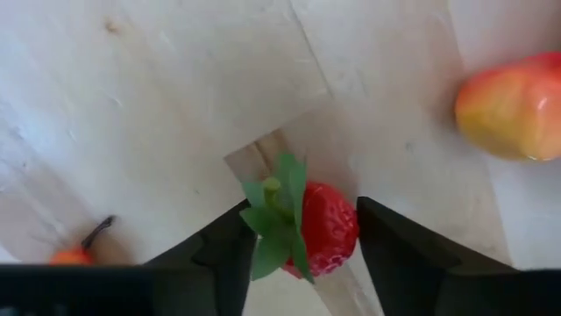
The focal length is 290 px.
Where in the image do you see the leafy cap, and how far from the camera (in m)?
[264, 230], 0.085 m

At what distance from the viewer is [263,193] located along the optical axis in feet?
0.28

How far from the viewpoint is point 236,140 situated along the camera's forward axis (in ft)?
0.31

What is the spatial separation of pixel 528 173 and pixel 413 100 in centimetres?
6.0

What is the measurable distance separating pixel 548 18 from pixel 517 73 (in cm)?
2.9

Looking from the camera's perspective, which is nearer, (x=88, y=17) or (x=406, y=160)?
(x=88, y=17)

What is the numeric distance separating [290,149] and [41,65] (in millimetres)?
77

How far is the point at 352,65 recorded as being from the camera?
3.47 inches

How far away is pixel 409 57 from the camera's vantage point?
0.09 m

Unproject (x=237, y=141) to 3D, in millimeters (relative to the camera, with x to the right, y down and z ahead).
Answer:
(-15, -6, 94)

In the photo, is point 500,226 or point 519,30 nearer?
point 519,30

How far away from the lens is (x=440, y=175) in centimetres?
10.6

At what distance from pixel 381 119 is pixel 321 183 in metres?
0.03

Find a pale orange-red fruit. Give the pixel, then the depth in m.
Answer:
(513, 105), 0.076 m

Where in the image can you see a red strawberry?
[326,230]

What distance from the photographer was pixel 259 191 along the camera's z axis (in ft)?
0.28

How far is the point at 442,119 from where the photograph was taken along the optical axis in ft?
0.32

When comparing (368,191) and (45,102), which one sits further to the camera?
(368,191)

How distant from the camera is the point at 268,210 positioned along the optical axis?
0.278ft

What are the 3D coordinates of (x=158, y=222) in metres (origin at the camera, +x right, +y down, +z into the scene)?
(-0.045, 0.023, 0.102)
